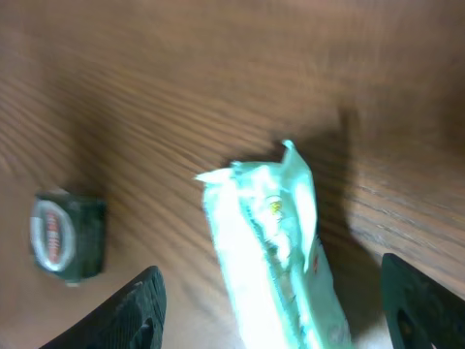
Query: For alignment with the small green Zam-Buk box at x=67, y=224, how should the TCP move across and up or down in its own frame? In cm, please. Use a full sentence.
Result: Aligning the claw with the small green Zam-Buk box at x=67, y=224 in gripper coordinates takes 14.6 centimeters to the left and 6.0 centimeters down.
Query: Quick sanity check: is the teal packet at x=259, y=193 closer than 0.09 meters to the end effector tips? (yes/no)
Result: yes
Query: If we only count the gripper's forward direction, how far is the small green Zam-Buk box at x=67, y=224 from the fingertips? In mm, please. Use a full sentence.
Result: Depth-wise, along the approach, the small green Zam-Buk box at x=67, y=224 lies in front of the fingers by 122 millimeters.
